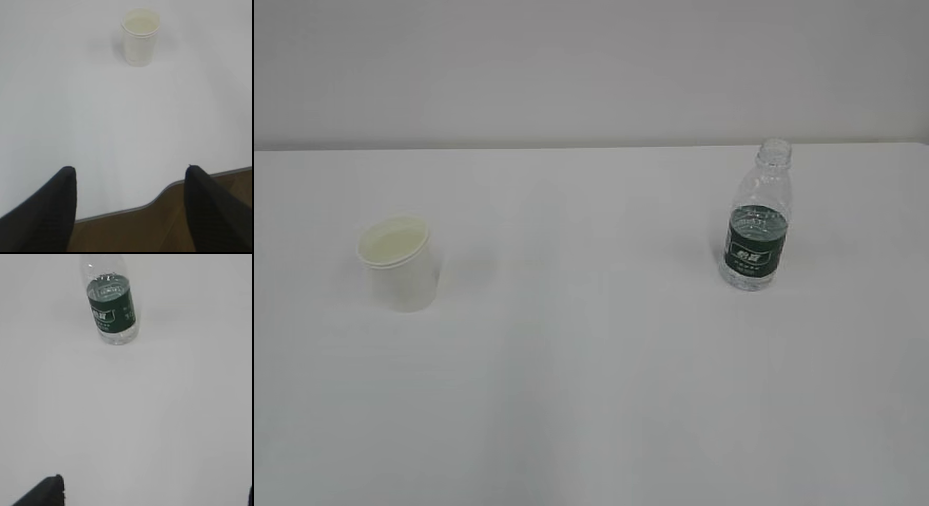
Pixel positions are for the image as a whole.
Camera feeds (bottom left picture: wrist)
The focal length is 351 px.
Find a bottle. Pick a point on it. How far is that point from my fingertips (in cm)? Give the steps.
Where the fingertips would meet: pixel (154, 487), depth ~ 12.1 cm
Bottle: pixel (111, 304), depth ~ 46.4 cm
Forward = object depth - fingertip depth = 46.4 - 12.1 = 34.3 cm
Right of the fingertips ~ -5.9 cm
Down from the fingertips ~ -16.8 cm
Total distance = sqrt(forward**2 + right**2 + down**2) = sqrt(34.3**2 + (-5.9)**2 + (-16.8)**2) = 38.6 cm
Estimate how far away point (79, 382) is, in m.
0.473
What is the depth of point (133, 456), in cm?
40.2
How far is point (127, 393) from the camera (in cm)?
45.7
